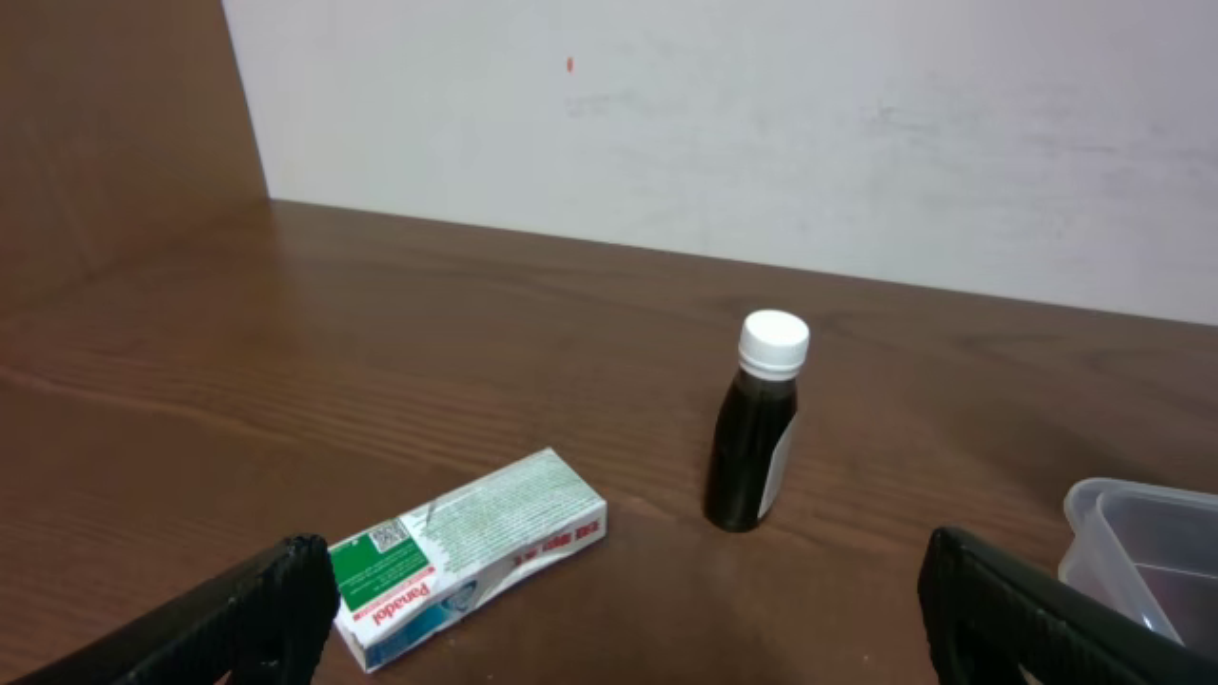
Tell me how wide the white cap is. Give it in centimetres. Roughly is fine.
3 cm
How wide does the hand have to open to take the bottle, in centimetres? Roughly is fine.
3 cm
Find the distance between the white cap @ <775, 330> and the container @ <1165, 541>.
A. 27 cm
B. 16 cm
B
